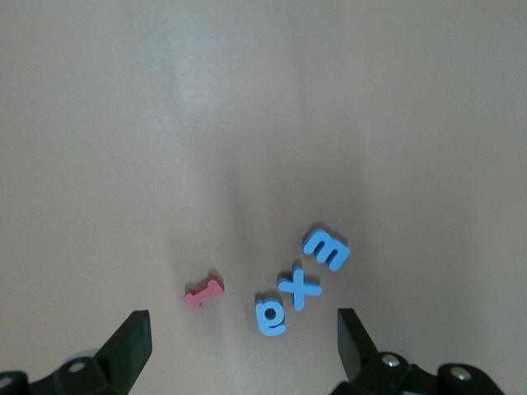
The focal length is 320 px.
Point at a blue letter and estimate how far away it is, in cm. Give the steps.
Location: (328, 250)
Edge pixels: (308, 237), (343, 262)
Apparent span = √((343 − 308)² + (262 − 237)²) = 43 px
True span ≈ 3.8 cm
Distance from the camera = focal length × true span ÷ apparent span = 320 × 3.8 ÷ 43 = 28.3 cm
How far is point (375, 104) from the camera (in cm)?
25.4
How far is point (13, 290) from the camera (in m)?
0.261
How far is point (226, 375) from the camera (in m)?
0.294
